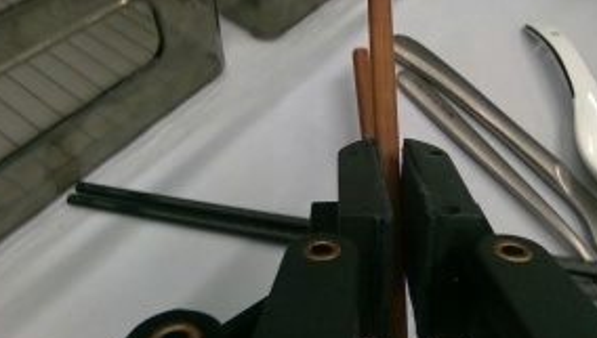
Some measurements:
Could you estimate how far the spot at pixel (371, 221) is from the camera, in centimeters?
That's 7.2 cm.
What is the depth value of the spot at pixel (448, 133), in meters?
0.202 m from the camera.
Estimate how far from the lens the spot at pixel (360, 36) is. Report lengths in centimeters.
About 24.4 cm.
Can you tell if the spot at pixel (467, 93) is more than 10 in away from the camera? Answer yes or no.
no
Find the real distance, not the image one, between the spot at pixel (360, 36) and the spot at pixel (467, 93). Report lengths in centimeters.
approx 6.7 cm
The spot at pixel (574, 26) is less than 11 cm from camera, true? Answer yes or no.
no
